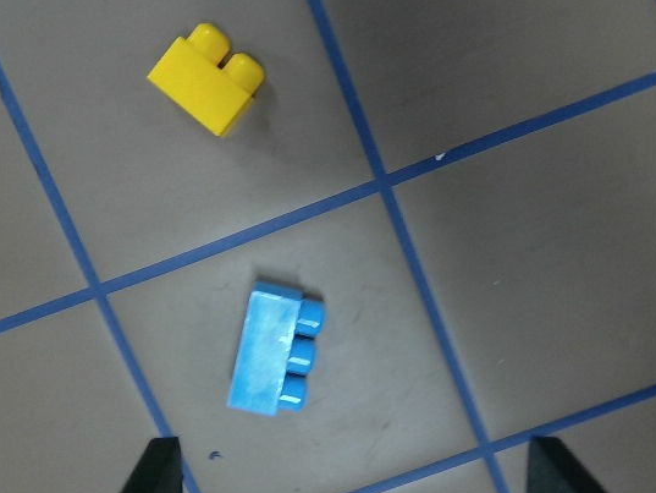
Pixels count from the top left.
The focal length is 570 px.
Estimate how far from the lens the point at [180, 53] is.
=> 38.6 cm
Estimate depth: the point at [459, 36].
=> 41.9 cm
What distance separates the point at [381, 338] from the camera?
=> 45.6 cm
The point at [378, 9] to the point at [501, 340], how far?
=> 27.2 cm
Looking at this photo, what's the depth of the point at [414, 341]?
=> 45.7 cm
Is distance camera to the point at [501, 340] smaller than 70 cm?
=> yes
